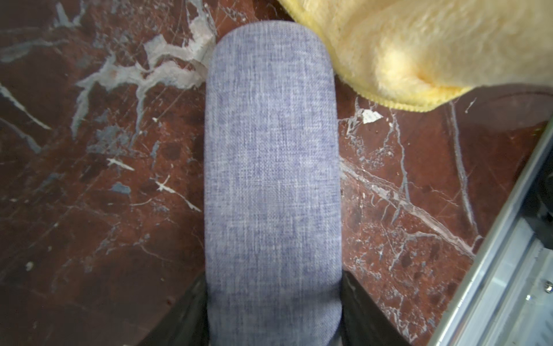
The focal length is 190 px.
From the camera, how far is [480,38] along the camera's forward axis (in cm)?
6.3

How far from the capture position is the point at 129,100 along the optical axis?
0.331 ft

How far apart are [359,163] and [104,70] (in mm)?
156

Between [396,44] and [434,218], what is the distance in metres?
0.14

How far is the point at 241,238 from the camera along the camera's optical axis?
7.8 centimetres

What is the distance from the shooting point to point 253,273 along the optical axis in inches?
3.03

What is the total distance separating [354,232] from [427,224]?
6.6 cm

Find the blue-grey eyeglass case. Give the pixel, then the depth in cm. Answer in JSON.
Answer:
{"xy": [272, 179], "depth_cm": 7.9}

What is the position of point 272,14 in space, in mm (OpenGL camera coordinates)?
(-2, 91, -120)

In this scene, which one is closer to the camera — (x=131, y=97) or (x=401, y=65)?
(x=401, y=65)

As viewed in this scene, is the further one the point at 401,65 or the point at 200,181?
the point at 200,181

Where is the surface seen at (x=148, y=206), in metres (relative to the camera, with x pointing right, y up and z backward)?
(-0.068, -0.017, -0.104)

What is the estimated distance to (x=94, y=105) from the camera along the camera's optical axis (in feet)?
0.32

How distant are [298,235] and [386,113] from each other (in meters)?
0.11

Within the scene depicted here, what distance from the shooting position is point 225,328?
0.08m

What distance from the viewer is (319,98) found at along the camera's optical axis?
0.283 ft

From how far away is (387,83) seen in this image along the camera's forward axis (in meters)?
0.08
